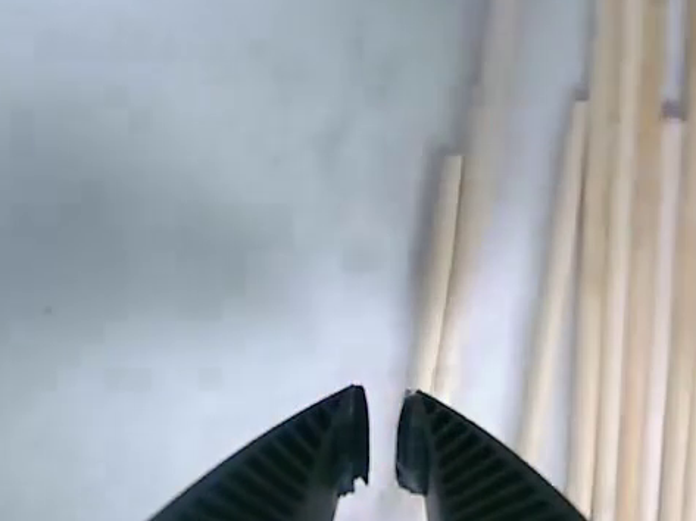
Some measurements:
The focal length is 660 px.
distance camera the surface at x=580, y=293
Answer in a sentence.

The depth is 14.9 centimeters.

Say how far the surface at x=564, y=377 is from the surface at x=384, y=468. Tell me briefly.

About 4.7 centimeters, straight-line.

How far away does the surface at x=480, y=11 sit from the point where this was shot? Tell me briefly.

Approximately 14.1 centimeters.

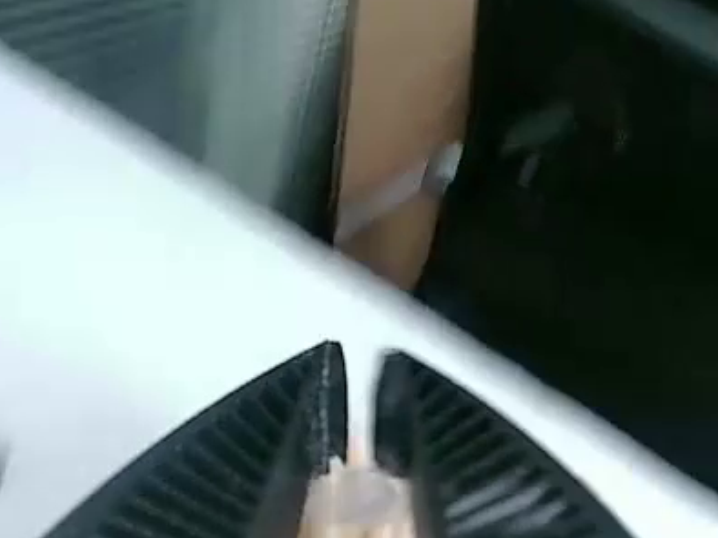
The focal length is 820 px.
distance camera the surface at x=407, y=108
Answer in a sentence.

The depth is 113.2 centimeters.

Say how far the surface at x=518, y=332 is from the surface at x=407, y=108. Tell me briefly.

About 50.2 centimeters, straight-line.

How far away does the surface at x=365, y=223 sit from the point where this was shot? Tell me briefly.

Approximately 111.4 centimeters.

